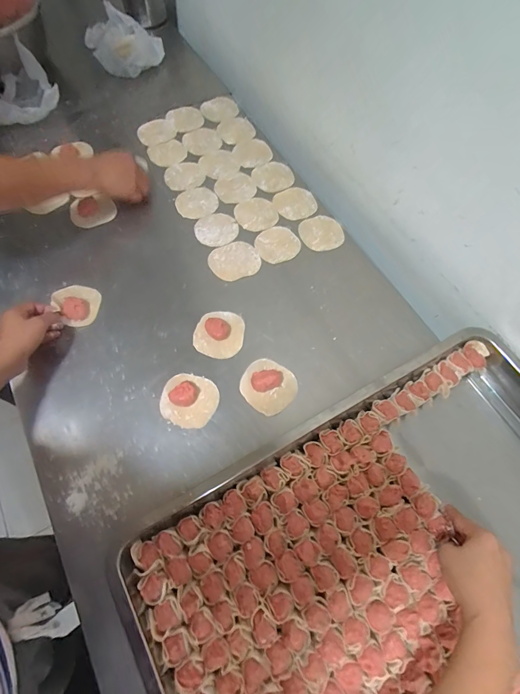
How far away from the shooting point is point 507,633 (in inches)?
12.62

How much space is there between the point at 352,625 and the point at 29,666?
12.76 inches

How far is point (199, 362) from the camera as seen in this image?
0.559 m

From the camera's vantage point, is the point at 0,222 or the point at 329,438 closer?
the point at 329,438

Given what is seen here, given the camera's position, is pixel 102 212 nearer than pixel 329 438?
No

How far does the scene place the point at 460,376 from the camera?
536mm

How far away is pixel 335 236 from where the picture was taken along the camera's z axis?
0.657 metres

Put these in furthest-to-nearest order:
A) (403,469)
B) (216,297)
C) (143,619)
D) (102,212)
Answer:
(102,212)
(216,297)
(403,469)
(143,619)

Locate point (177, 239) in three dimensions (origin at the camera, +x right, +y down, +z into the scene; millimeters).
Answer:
(-147, -192, 649)

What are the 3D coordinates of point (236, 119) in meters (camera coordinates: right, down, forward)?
(-0.050, -0.483, 0.773)

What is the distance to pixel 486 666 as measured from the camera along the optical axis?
302 mm

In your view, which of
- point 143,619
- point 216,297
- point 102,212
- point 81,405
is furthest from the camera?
point 102,212

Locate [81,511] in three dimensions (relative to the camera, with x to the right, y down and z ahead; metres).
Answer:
(-0.227, 0.208, 0.470)

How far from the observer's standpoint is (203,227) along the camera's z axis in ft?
2.178

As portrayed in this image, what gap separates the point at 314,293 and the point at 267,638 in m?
0.455

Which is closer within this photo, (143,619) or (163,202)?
(143,619)

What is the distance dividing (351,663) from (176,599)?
19.6 cm

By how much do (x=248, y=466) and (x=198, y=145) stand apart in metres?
0.630

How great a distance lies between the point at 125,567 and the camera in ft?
1.394

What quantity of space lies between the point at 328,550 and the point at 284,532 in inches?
2.13

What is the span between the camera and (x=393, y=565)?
44.0 centimetres

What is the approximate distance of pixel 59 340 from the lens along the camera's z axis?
22.83 inches

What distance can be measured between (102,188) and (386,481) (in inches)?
24.32
